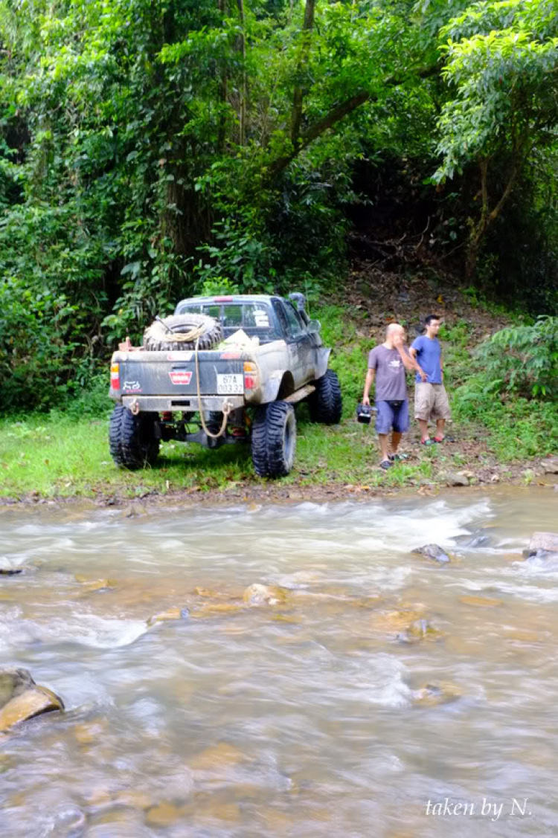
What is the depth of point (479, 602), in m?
4.525
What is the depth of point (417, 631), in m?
4.000
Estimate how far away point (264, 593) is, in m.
4.590
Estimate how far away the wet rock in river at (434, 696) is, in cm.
329.7
